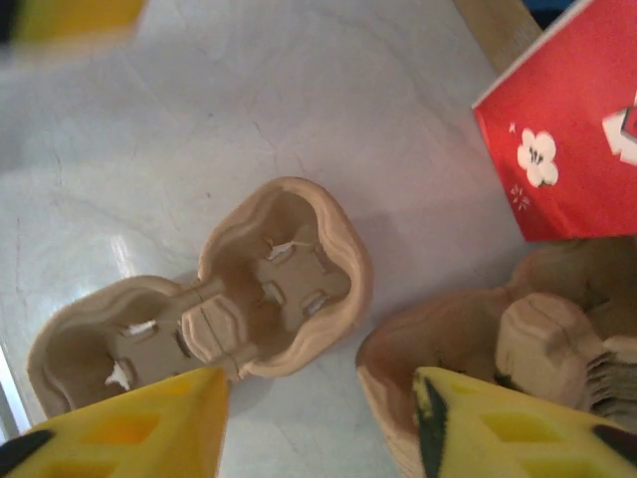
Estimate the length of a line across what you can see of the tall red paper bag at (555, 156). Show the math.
Actual size ≈ 12.5 cm
Edges: (555, 24), (555, 238)
Size in pixels = 238 − 24 = 214 px
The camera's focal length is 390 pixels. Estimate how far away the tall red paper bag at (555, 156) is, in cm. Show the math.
Distance from the camera = focal length × actual size ÷ size in pixels = 390 × 12.5 ÷ 214 = 22.8 cm
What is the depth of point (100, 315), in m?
0.243
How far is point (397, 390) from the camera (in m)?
0.227
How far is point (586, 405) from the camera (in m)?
0.196
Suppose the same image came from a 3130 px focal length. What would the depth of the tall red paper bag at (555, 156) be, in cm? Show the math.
Distance from the camera = focal length × actual size ÷ size in pixels = 3130 × 12.5 ÷ 214 = 182.8 cm
